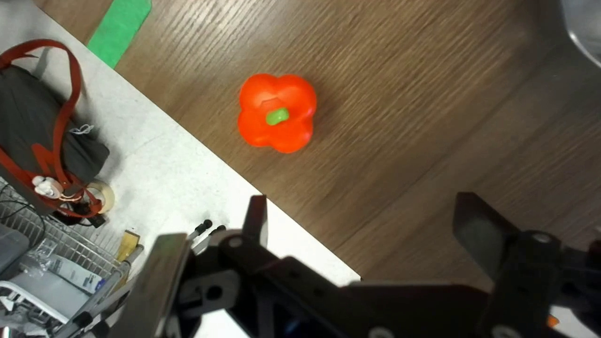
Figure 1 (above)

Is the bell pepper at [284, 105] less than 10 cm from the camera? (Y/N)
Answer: N.
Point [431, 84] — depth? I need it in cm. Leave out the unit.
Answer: 23.5
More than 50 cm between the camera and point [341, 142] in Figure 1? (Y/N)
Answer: N.
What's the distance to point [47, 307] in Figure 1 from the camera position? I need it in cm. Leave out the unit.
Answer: 100.9
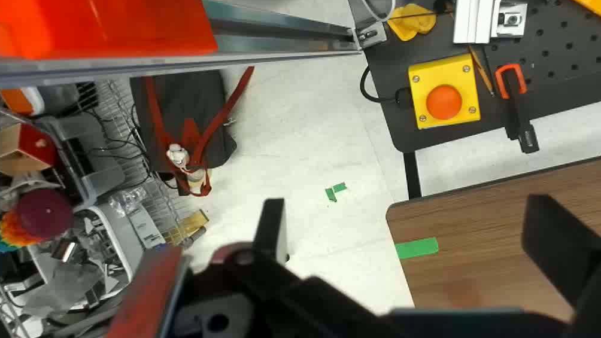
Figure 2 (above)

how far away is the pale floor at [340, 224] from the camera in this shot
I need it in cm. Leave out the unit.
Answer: 147.8
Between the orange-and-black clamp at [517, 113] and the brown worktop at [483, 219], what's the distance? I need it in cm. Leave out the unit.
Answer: 16.1
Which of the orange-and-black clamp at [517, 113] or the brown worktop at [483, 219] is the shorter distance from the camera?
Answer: orange-and-black clamp
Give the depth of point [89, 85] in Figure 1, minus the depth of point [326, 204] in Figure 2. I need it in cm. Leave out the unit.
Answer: -43.6
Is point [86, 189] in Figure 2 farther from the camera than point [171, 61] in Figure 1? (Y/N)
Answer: Y.
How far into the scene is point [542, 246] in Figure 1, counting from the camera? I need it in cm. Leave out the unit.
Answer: 11.2
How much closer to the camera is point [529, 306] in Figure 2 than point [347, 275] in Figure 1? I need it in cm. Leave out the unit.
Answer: 55.5
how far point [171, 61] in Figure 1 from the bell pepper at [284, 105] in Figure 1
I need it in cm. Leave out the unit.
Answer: 10.5
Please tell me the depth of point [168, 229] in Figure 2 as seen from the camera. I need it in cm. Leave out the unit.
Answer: 160.4
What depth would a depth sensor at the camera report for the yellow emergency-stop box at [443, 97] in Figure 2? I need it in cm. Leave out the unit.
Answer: 49.3
